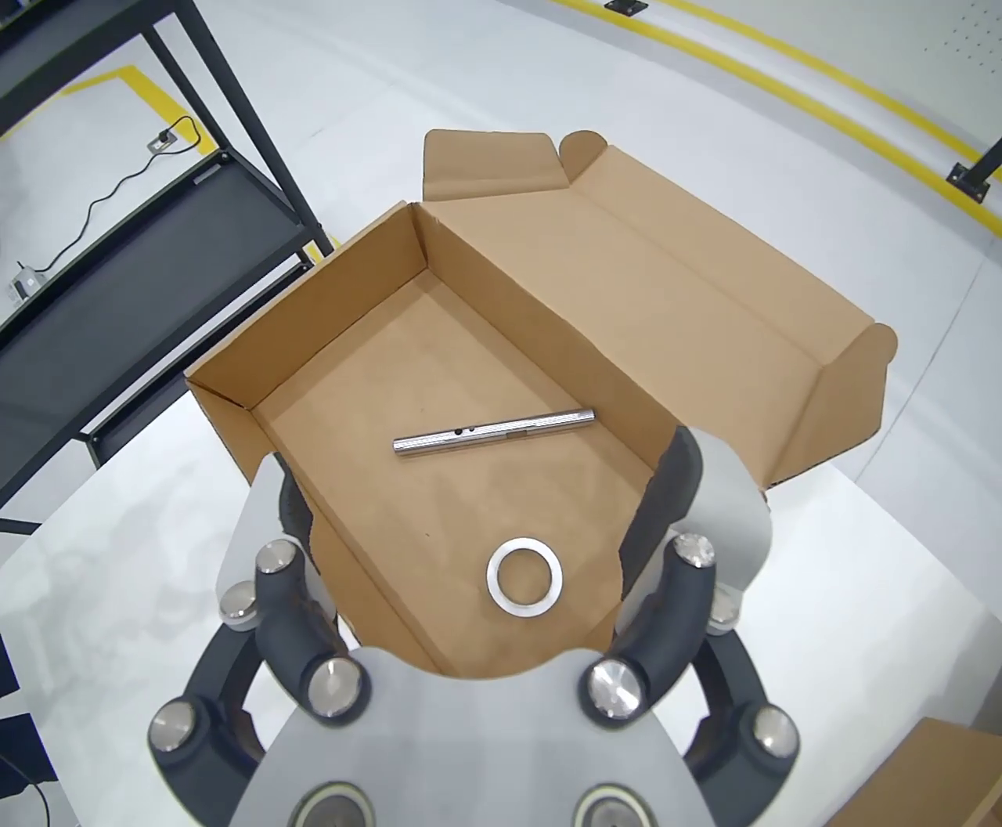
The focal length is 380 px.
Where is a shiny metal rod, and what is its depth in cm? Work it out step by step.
Pixel: (471, 435)
Opposite edges: (393, 448), (594, 414)
Apparent size = sqrt((594 - 393)^2 + (448 - 414)^2) = 204 px
Actual size: about 15.1 cm
Depth = focal length * actual size / apparent size = 380 * 15.1 / 204 = 28.1 cm
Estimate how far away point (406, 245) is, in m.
0.303
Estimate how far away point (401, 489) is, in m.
0.282
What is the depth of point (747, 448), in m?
0.222
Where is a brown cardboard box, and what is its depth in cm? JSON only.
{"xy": [541, 283], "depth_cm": 26.0}
